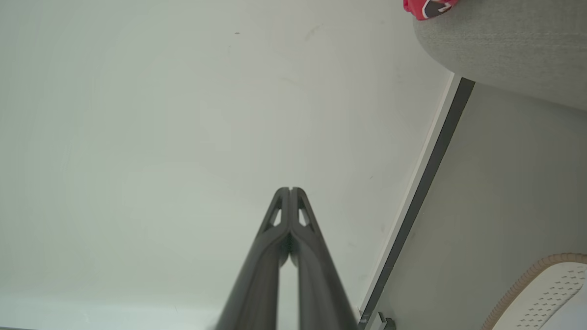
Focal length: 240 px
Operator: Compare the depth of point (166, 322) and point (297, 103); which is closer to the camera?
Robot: point (297, 103)
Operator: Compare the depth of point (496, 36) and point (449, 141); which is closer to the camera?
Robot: point (496, 36)
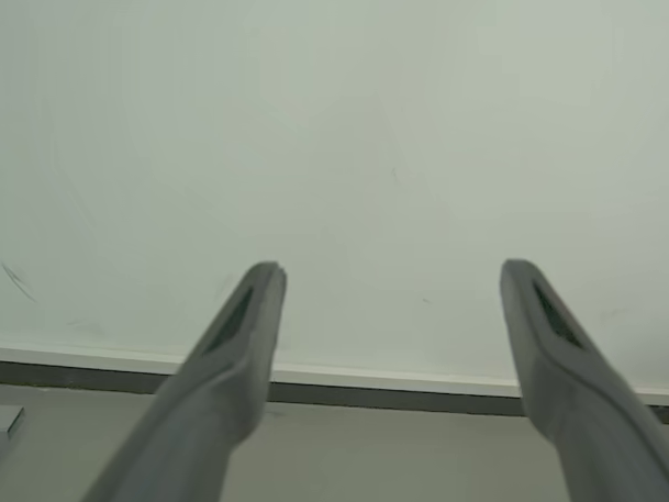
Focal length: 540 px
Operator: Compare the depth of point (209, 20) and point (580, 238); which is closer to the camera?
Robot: point (209, 20)
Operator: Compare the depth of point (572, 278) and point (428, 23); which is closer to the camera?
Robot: point (428, 23)
